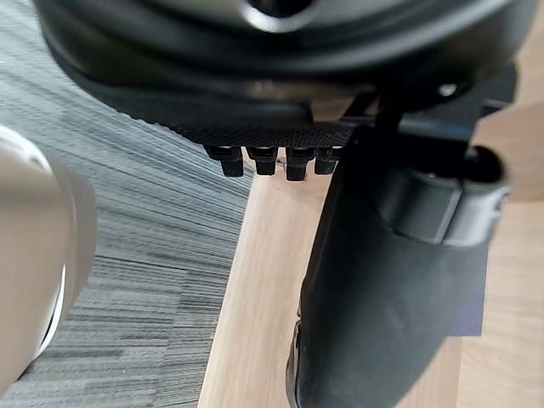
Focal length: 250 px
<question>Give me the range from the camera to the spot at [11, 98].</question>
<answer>45cm</answer>
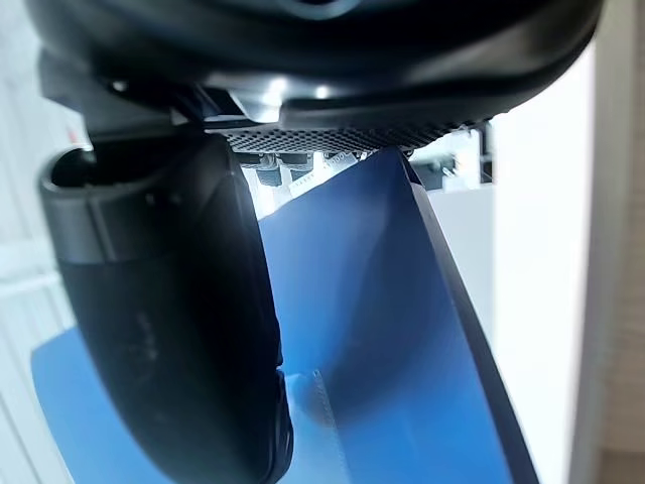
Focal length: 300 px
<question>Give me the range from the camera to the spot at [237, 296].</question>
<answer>7cm</answer>
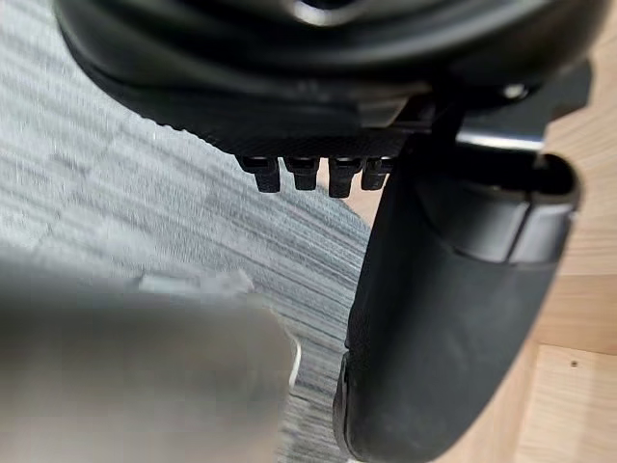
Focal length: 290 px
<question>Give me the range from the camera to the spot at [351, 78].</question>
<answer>4cm</answer>
